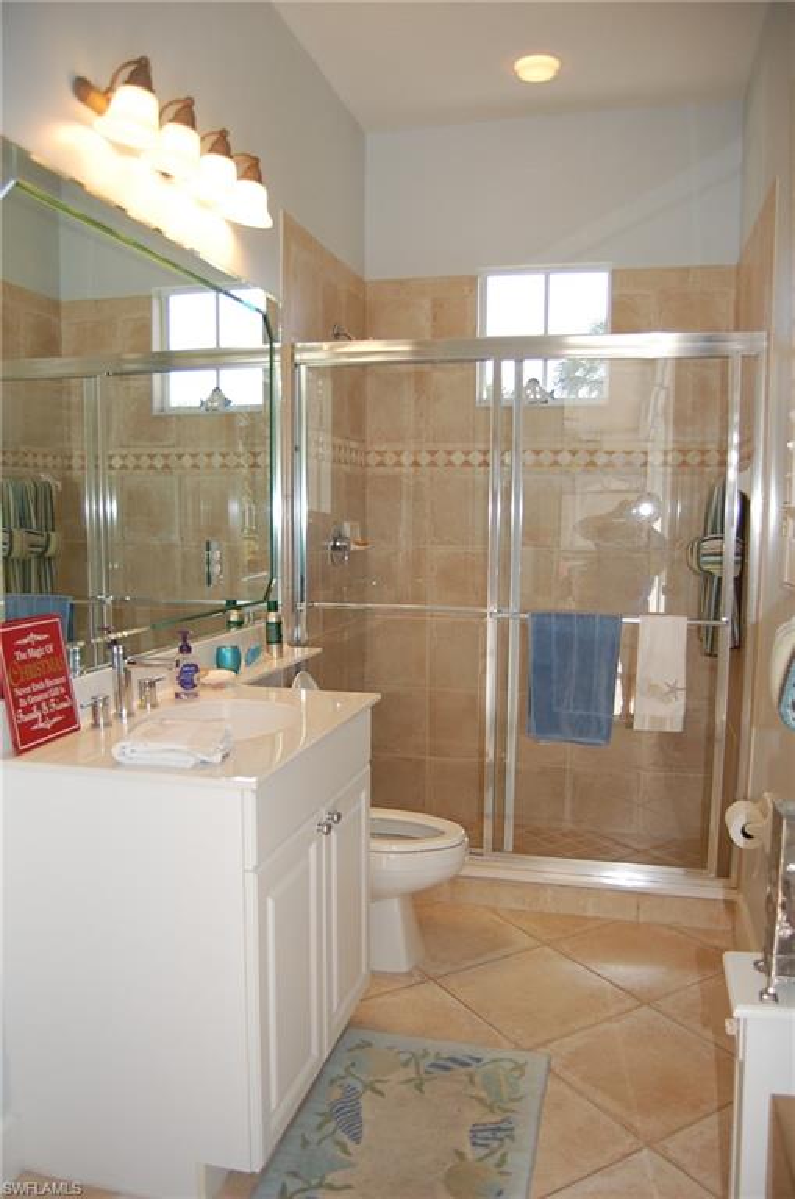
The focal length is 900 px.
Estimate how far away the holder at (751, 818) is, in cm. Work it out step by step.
Edges: (748, 799), (748, 850)
True span: about 13.0 cm
Span in pixels = 850 - 799 = 51 px
Depth = focal length * true span / span in pixels = 900 * 13.0 / 51 = 229.4 cm
